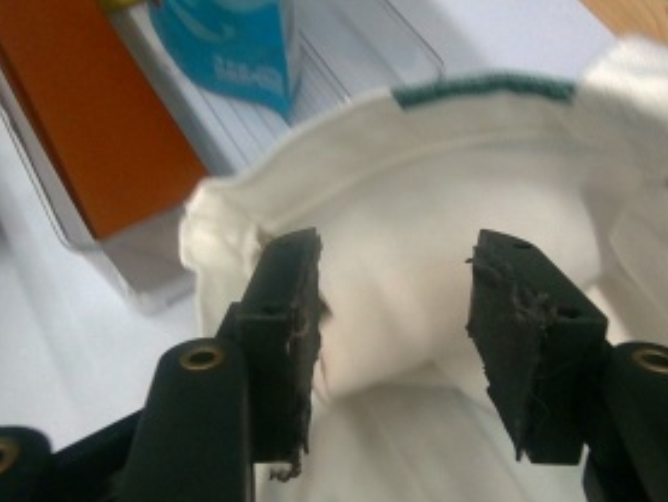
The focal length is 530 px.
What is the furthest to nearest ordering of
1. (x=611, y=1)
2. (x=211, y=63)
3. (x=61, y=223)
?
1. (x=611, y=1)
2. (x=211, y=63)
3. (x=61, y=223)

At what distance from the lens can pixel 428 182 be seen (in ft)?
0.544

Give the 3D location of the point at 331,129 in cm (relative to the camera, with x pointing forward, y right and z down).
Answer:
(14.4, -0.1, -3.4)

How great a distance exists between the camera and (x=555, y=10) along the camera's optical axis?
0.340 m

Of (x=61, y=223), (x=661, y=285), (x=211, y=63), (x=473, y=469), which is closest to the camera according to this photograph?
(x=661, y=285)

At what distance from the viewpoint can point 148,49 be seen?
11.79 inches

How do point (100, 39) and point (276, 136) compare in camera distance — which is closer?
point (100, 39)

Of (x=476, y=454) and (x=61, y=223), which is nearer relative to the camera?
(x=61, y=223)

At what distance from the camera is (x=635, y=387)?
63 mm

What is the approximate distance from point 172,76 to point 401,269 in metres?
0.193

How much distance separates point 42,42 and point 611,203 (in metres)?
0.227

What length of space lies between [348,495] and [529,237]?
126mm

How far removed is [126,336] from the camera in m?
0.235

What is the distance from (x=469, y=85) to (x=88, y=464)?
0.107 m

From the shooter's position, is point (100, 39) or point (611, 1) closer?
point (100, 39)

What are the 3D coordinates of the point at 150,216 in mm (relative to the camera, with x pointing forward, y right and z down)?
(190, -66, -13)

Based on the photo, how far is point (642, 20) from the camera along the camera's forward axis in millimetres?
372

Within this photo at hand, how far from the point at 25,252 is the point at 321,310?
0.159 m

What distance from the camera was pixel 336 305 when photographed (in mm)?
178

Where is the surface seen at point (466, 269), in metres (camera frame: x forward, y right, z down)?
(0.176, 0.045, 0.006)

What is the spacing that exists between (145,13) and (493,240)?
0.290m

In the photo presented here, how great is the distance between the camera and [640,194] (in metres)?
0.141

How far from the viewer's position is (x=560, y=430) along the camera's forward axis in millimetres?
78
